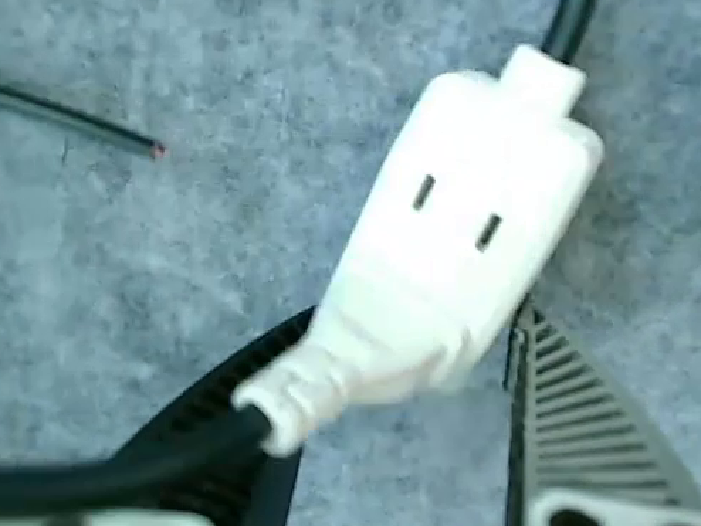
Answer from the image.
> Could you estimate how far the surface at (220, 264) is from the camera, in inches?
5.2 inches
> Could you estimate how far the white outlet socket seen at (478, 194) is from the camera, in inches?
4.1 inches
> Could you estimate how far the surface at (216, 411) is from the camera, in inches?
3.8 inches
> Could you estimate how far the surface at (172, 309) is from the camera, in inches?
5.4 inches
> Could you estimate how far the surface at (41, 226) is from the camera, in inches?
4.9 inches
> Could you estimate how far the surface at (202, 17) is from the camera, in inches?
4.2 inches
